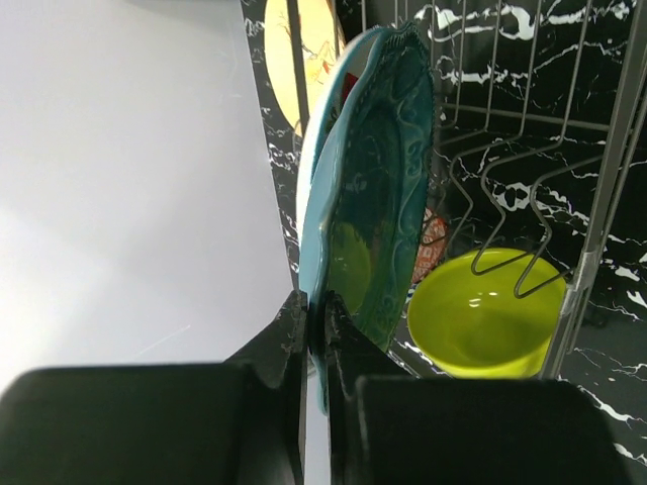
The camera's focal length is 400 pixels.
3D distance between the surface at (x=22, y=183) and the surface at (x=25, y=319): 21.8 cm.
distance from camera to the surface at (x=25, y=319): 62.0 cm.
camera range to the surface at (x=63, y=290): 63.7 cm.
